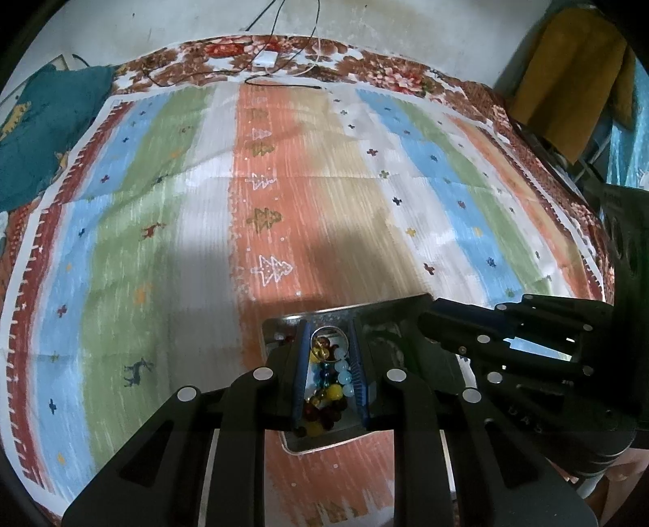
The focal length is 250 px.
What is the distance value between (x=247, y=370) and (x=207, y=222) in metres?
0.170

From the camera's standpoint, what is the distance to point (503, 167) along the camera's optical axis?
0.576 metres

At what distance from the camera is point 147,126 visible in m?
0.333

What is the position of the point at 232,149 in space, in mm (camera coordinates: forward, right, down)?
(325, -145, -178)

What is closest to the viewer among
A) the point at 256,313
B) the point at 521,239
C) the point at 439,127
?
the point at 256,313

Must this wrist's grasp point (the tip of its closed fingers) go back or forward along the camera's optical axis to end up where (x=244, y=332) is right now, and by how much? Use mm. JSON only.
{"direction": "forward", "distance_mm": 78}

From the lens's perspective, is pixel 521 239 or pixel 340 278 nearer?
pixel 340 278

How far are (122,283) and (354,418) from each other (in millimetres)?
266

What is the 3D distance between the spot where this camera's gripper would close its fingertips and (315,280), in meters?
0.126

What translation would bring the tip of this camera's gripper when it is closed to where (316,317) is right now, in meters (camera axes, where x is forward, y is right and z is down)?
(0.044, -0.009, 0.001)

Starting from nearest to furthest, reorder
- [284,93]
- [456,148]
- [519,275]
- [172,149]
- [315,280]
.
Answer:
[315,280], [172,149], [519,275], [284,93], [456,148]

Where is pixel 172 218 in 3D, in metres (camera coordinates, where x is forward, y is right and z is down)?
(0.250, -0.185, -0.059)

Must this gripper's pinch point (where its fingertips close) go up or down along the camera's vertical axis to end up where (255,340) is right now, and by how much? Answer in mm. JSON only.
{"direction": "down", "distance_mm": 30}

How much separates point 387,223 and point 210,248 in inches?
8.62

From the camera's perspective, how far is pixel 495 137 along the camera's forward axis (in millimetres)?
732

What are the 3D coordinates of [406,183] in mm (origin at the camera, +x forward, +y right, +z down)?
(370, 124, -136)

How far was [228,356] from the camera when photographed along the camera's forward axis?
0.193 m

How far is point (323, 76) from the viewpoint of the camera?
0.573 metres

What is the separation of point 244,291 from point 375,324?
0.127m

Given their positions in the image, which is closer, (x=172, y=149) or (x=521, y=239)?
(x=172, y=149)

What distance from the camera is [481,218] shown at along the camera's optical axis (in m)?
0.385

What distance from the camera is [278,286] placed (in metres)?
0.239

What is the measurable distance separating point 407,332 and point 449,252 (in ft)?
0.500

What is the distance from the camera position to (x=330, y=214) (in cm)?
30.5

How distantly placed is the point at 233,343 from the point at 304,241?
0.135 meters

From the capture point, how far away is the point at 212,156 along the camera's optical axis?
310 mm

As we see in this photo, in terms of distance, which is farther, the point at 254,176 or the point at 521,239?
the point at 521,239
